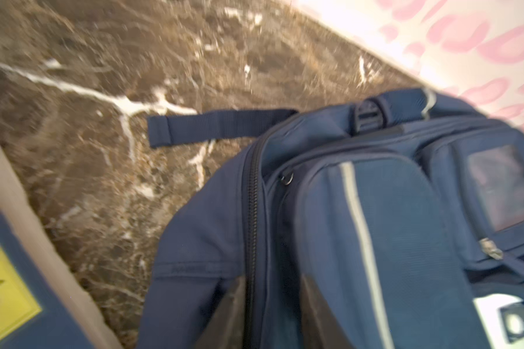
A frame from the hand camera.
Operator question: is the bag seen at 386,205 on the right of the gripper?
Yes.
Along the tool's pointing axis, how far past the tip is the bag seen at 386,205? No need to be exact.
6 cm.
